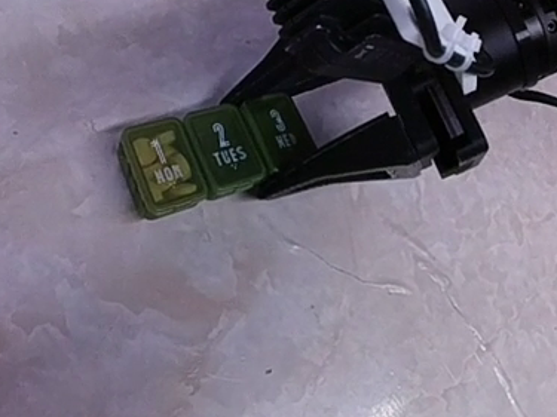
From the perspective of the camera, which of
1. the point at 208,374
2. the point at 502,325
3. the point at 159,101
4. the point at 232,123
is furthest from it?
the point at 502,325

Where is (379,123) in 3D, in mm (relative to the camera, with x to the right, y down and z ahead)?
(40, -34, 208)

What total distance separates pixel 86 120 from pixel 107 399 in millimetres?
125

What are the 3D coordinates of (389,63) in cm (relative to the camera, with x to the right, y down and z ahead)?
(3.5, -4.7, 16.2)

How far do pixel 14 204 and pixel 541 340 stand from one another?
0.31 m

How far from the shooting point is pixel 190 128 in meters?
0.23

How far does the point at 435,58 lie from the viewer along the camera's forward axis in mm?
153

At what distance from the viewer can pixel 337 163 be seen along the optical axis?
8.56 inches

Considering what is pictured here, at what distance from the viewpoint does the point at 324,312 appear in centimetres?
24.7

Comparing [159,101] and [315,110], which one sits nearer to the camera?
[159,101]

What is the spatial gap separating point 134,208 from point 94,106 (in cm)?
5.6

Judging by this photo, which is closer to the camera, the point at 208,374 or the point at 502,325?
the point at 208,374

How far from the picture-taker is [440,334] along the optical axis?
27.0 cm

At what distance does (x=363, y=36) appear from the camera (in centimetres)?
14.3

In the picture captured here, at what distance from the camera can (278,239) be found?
25.3 cm

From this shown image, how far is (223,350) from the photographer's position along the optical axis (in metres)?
0.22

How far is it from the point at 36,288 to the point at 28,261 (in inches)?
0.46

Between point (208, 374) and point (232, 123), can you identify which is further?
point (232, 123)

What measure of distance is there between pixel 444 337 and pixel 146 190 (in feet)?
0.57

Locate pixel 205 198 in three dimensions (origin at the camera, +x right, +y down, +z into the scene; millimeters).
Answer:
(-31, -4, 222)

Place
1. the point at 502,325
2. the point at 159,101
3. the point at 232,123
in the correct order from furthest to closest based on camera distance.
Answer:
the point at 502,325, the point at 159,101, the point at 232,123

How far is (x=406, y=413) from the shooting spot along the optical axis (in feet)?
0.79
